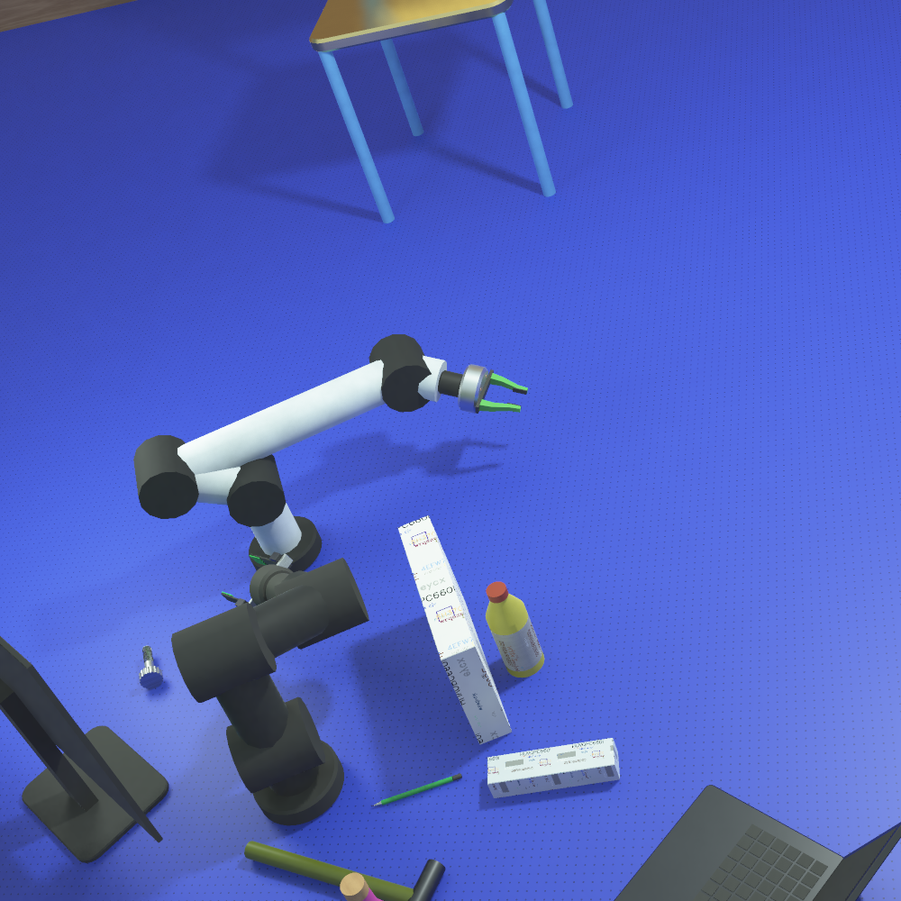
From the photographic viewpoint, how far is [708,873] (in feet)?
5.783

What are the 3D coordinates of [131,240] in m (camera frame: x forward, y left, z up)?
(3.510, 0.794, 0.525)

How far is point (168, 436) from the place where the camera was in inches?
91.07

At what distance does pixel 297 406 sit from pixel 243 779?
0.658 metres

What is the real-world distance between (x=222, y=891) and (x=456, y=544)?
0.683 metres

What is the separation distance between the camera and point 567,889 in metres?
1.818

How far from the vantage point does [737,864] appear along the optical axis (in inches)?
69.31

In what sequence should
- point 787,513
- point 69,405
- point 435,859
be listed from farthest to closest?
point 69,405
point 787,513
point 435,859

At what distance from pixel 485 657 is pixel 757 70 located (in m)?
1.728

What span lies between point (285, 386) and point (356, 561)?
577mm

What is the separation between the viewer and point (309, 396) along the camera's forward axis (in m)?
2.355

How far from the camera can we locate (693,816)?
1829 mm

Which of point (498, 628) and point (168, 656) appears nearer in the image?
point (498, 628)

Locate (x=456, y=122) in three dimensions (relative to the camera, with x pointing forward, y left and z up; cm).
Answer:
(346.7, -1.4, 80.6)

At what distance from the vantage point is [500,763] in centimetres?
195.1

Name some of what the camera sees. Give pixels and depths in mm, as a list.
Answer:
- box [454, 631]: 1940 mm

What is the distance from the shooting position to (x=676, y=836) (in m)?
1.815

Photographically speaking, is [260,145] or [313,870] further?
[260,145]
